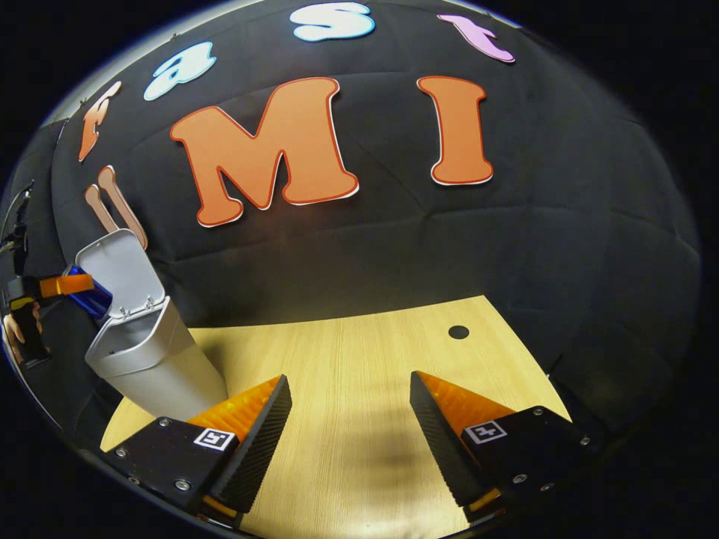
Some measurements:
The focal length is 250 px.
Q: does the camera sit more than 1000mm from the wooden desktop located at <347, 375>
1. No 2. Yes
A: 1
Q: What is the true 3D distance from point <353, 111> to the bin located at <150, 358>?
1. 992mm 2. 601mm 3. 364mm 4. 221mm
A: 2
Q: Guess how far the bin located at <150, 358> is from the lens.
1. 239mm 2. 121mm 3. 470mm
A: 1
Q: When you look at this photo, can you tell me which of the two, point <181, 355> or point <454, 376>, is positioned farther away from the camera that took it?
1. point <181, 355> 2. point <454, 376>
A: 2
Q: Determine whether point <385, 442> is located at a distance greater than 240mm from the camera.
1. Yes 2. No
A: 1
Q: Please report the distance between the lens and point <353, 111>.
1. 366mm 2. 676mm
A: 1
